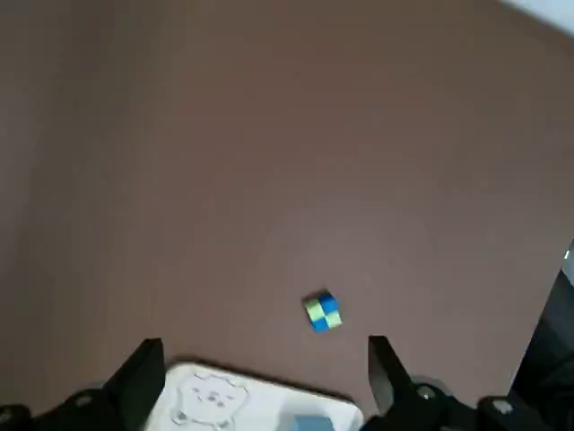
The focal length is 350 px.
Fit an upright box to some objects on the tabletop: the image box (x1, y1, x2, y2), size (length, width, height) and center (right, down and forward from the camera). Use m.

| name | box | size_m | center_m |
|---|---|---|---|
| blue and yellow checkered cube | [304, 293, 342, 332] | [0.046, 0.043, 0.018] | [0.051, 0.137, 0.493] |

